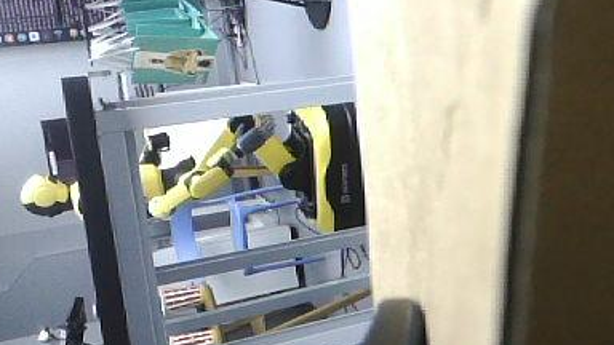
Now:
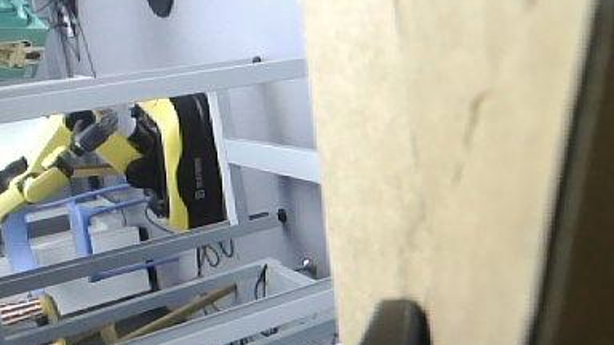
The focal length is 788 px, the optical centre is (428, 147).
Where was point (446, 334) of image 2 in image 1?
moved
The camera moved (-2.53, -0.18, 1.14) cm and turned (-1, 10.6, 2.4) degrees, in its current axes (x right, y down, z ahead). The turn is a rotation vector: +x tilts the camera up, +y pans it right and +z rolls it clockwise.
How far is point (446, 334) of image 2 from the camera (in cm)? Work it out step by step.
Match in image 1: it moved, so can't triangulate
Estimated depth: about 9.9 cm
